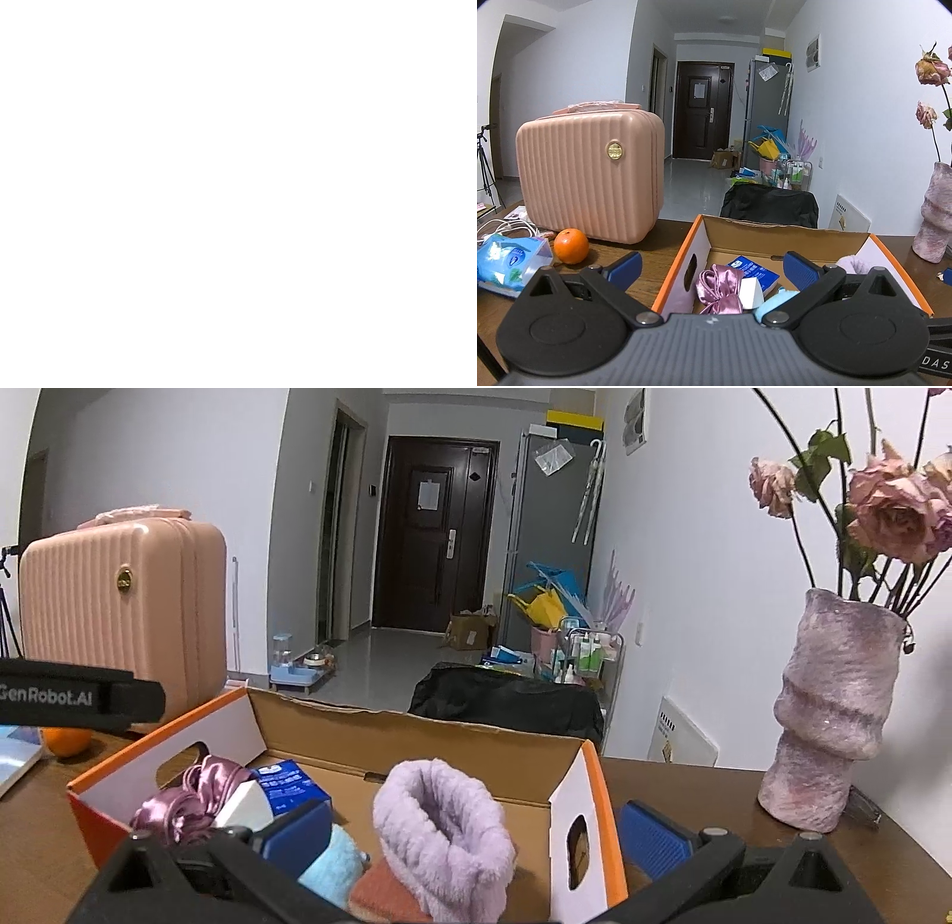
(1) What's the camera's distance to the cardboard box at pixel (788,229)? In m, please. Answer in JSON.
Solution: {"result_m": 0.364}
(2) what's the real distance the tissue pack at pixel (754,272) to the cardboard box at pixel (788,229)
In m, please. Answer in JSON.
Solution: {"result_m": 0.105}
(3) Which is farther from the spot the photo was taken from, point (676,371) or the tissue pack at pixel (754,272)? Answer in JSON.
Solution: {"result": "tissue pack at pixel (754,272)"}
